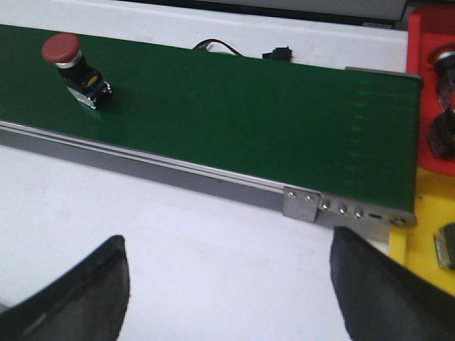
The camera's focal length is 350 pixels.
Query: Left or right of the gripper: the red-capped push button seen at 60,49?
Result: left
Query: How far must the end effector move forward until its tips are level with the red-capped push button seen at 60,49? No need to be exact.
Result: 26 cm
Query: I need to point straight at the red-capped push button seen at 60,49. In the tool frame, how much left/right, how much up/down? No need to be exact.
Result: 16 cm left / 5 cm up
